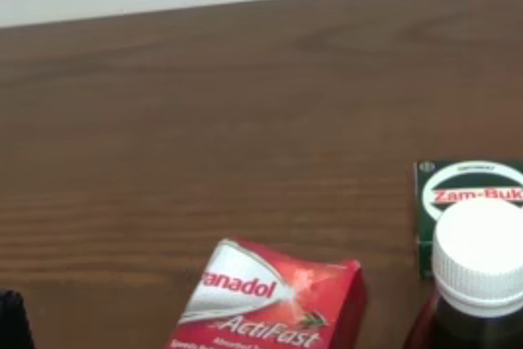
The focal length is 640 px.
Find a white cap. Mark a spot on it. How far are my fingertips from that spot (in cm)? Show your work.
Where the fingertips would meet: pixel (310, 319), depth ≈ 9.5 cm
White cap: pixel (488, 230), depth ≈ 18.3 cm
Ahead = object depth - fingertip depth = 18.3 - 9.5 = 8.8 cm
Right of the fingertips ≈ 5.0 cm
Down from the fingertips ≈ 0.6 cm
Straight-line distance = √(ahead² + right² + down²) = √(8.8² + 5.0² + 0.6²) = 10.1 cm
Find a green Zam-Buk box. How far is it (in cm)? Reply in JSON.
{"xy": [453, 181], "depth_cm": 32.9}
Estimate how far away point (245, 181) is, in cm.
39.3
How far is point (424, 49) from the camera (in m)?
0.504
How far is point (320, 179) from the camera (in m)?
0.386
